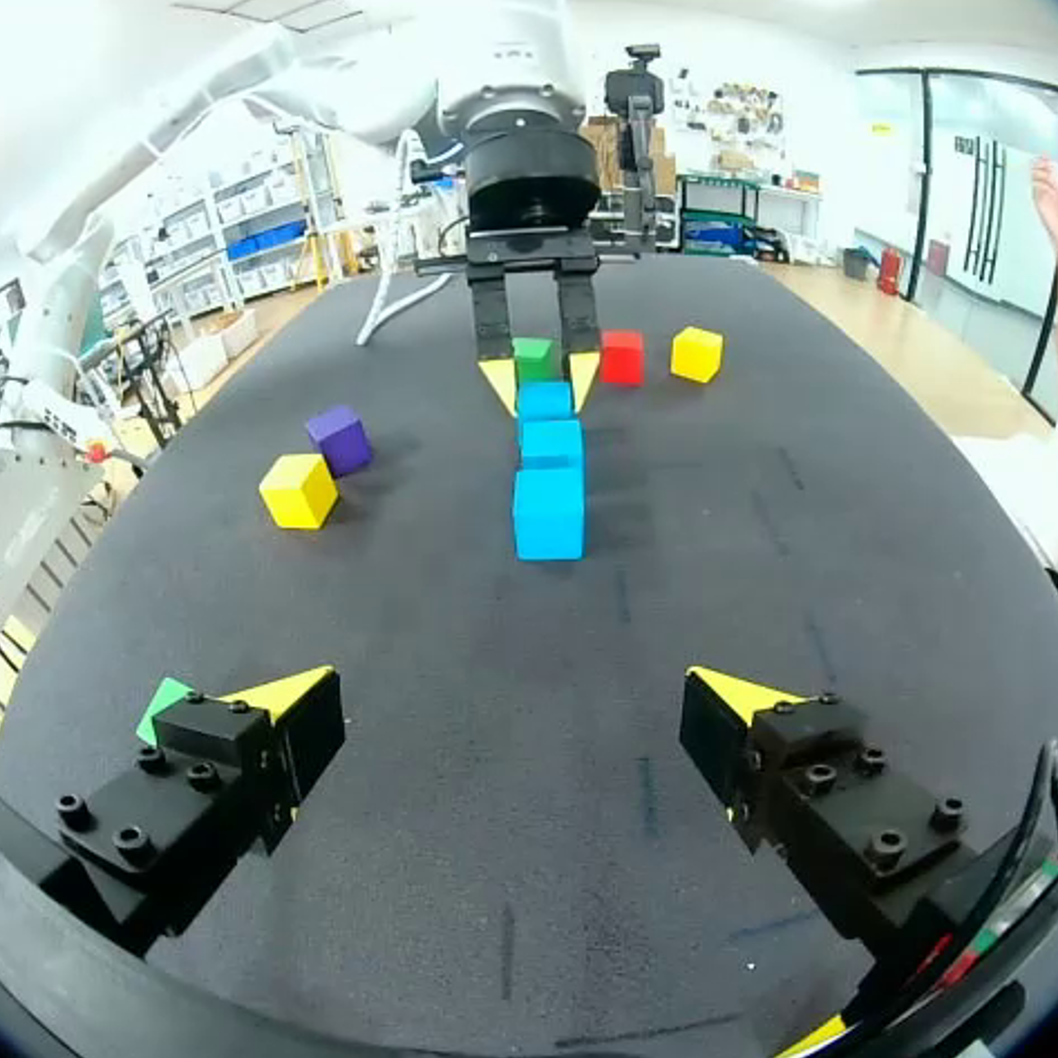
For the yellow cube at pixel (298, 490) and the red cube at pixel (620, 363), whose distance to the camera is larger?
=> The red cube
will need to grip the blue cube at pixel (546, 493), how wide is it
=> 0.029 meters
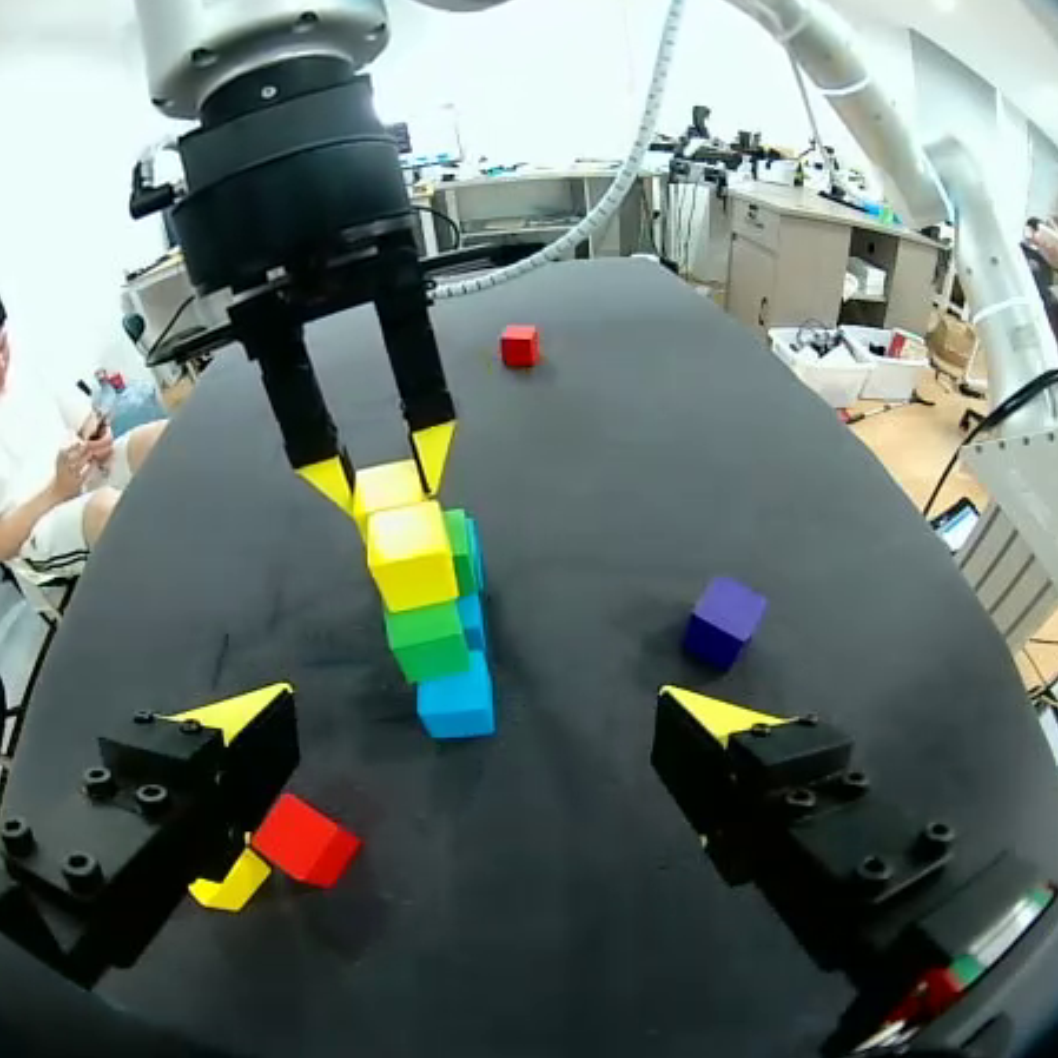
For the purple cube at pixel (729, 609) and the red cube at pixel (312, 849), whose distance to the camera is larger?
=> The purple cube
